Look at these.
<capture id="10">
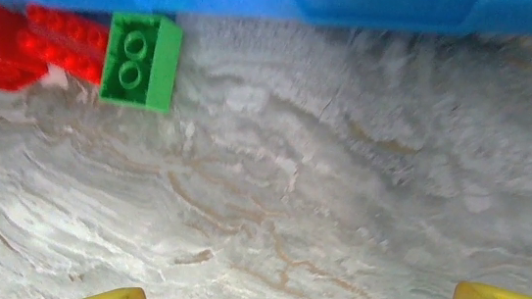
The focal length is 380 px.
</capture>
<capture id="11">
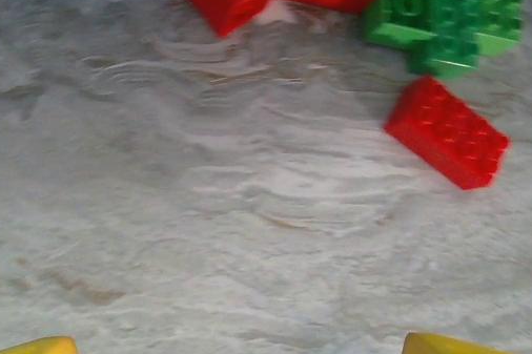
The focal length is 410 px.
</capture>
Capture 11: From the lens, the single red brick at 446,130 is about 21.4cm away.
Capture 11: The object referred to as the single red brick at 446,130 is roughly 6.7cm long.
